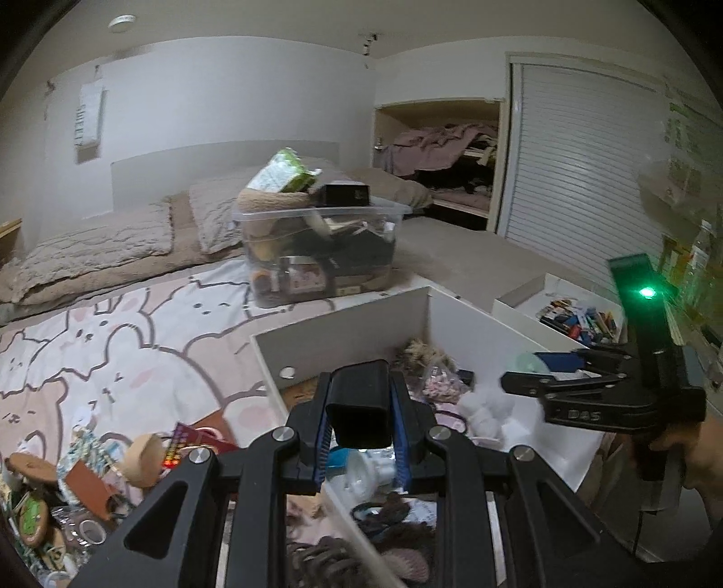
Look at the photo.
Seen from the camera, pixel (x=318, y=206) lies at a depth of 53 cm.
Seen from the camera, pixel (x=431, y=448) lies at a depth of 7 cm.
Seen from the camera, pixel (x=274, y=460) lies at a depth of 7 cm.
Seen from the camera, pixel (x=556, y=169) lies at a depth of 74 cm.
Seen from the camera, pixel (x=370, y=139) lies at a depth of 142 cm.
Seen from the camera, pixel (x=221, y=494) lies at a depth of 6 cm.
